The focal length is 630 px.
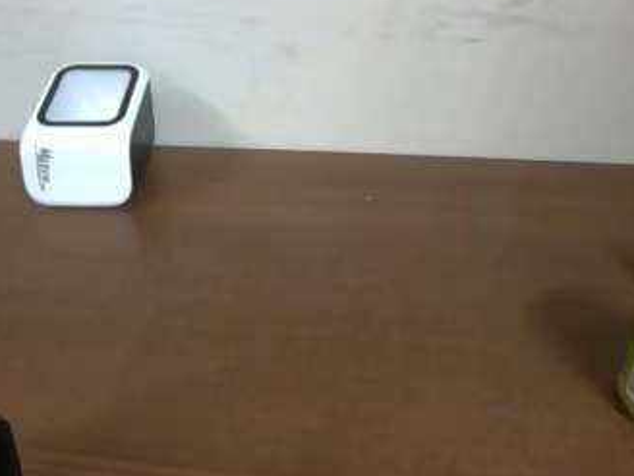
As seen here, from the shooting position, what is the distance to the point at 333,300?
41.8cm

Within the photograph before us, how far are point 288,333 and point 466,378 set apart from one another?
0.358 ft

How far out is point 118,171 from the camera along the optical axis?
0.512 m

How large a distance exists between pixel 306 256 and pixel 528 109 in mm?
282

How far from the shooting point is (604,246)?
0.478 meters

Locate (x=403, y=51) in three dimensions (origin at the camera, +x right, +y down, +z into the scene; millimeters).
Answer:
(81, -174, 579)

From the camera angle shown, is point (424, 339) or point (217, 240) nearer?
point (424, 339)

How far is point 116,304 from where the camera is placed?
1.359 feet

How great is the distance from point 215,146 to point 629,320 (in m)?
0.416

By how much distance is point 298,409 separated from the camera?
13.15 inches

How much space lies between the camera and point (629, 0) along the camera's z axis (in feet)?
1.763

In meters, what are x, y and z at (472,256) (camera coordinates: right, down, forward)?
(0.116, 0.014, 0.464)

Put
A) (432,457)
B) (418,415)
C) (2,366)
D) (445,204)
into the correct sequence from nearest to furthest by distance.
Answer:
(432,457), (418,415), (2,366), (445,204)

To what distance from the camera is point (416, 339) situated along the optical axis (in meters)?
0.383

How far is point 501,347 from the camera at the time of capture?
377 mm

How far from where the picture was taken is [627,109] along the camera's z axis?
22.98 inches

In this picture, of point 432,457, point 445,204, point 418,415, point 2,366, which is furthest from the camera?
point 445,204

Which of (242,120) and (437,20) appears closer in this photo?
(437,20)

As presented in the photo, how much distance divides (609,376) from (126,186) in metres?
0.383

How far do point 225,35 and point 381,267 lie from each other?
0.934 ft

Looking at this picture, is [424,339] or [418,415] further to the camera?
[424,339]

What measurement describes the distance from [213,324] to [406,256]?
15.3 centimetres

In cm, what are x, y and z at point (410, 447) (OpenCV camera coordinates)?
(4.7, 10.4, 31.2)
